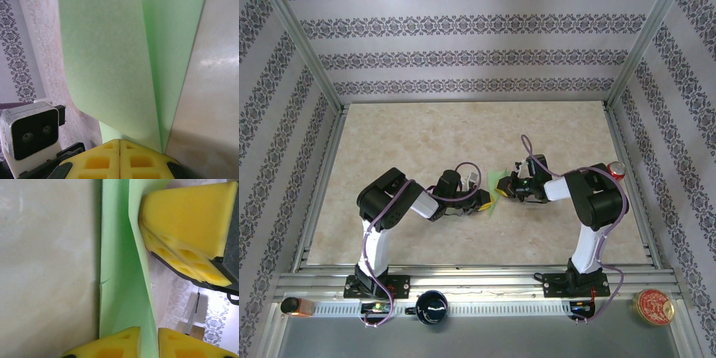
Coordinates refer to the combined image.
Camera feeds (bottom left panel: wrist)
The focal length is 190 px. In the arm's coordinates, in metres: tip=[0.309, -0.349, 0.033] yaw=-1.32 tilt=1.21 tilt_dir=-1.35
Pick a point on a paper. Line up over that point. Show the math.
Paper: at (117, 271)
Where the gripper would land: (121, 328)
Gap right in the image ≈ 0.001 m
Gap up in the image ≈ 0.033 m
Image right, in the arm's axes = (cos(yaw), sin(yaw)) = (cos(-1.32), sin(-1.32)) = (0.248, -0.969)
Image up, in the arm's axes = (-sin(yaw), cos(yaw)) = (0.969, 0.248)
Move = gap right * image right + gap up * image up = 0.001 * (0.248, -0.969) + 0.033 * (0.969, 0.248) = (0.032, 0.007) m
New position = tip + move = (0.309, -0.349) + (0.032, 0.007) = (0.341, -0.342) m
Length of the move = sqrt(0.032^2 + 0.007^2) = 0.033 m
Lined up already (within 0.02 m)? 0.033 >= 0.02, so no
